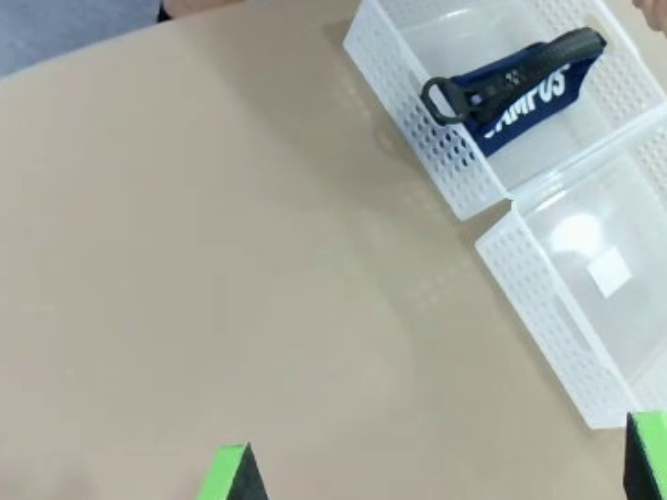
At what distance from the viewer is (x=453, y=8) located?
625mm

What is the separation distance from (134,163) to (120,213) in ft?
0.133

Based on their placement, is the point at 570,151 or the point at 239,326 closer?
the point at 239,326

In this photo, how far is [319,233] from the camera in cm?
50.3

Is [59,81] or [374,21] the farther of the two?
[374,21]

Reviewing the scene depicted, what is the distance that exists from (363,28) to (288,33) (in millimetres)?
67

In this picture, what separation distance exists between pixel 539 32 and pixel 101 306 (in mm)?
547

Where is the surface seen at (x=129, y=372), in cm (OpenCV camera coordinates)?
(-13.3, 7.9, 41.2)

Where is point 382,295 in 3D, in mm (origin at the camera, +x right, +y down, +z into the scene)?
(37, 35, 504)

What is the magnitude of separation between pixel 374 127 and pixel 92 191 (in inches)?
9.51

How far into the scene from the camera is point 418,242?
1.749ft

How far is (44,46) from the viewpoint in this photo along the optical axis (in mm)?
1478

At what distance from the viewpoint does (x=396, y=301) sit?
0.506m

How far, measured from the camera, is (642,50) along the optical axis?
2.542 feet

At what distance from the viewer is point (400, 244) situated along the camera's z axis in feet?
1.725

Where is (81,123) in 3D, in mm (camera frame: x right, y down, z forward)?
(-186, -92, 459)

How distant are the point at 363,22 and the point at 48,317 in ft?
1.113

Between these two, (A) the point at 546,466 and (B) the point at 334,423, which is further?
(A) the point at 546,466

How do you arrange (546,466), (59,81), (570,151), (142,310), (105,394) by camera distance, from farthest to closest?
(570,151) → (546,466) → (59,81) → (142,310) → (105,394)

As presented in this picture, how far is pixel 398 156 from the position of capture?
557 millimetres

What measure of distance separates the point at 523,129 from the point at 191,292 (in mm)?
353

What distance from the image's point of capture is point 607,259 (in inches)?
23.82

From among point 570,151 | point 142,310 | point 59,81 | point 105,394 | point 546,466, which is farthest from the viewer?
point 570,151
